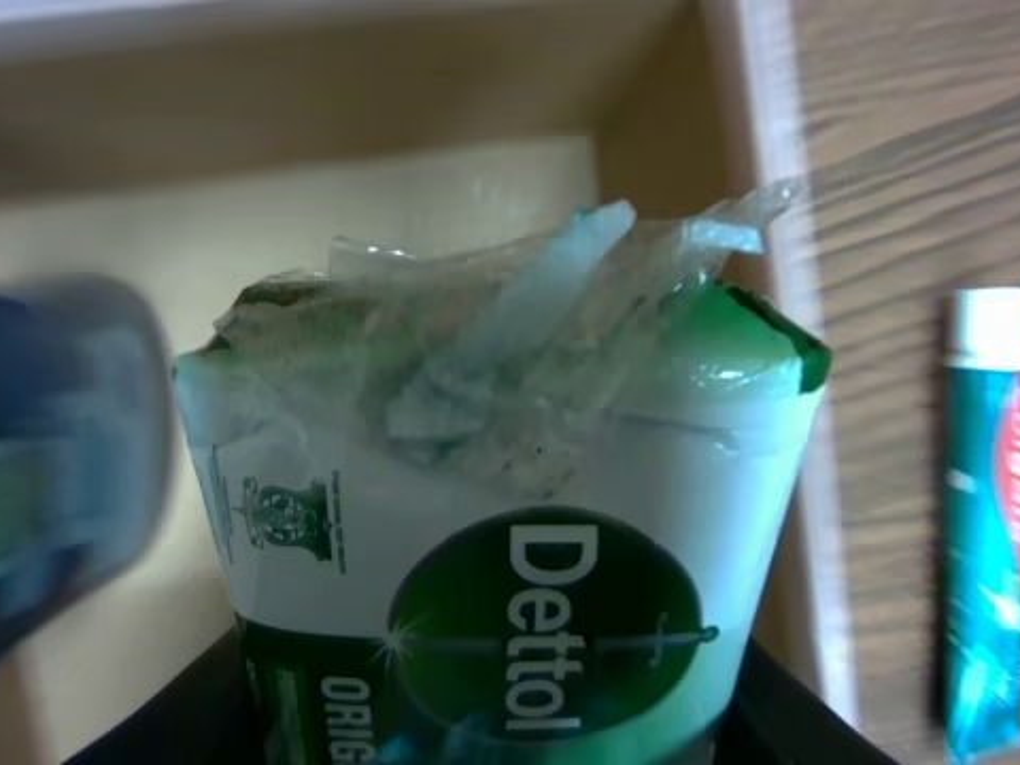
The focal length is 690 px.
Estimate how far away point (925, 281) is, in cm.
21.2
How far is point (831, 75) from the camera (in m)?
0.205
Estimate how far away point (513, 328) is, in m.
0.059
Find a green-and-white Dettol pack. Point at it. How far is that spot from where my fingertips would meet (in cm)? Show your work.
Where the fingertips would meet: at (497, 628), depth ≈ 9.5 cm
Green-and-white Dettol pack: at (498, 423), depth ≈ 5.8 cm
Ahead = object depth - fingertip depth = 5.8 - 9.5 = -3.7 cm
Right of the fingertips ≈ 0.0 cm
Down from the fingertips ≈ -3.0 cm
Straight-line distance = √(ahead² + right² + down²) = √((-3.7)² + 0.0² + (-3.0)²) = 4.8 cm
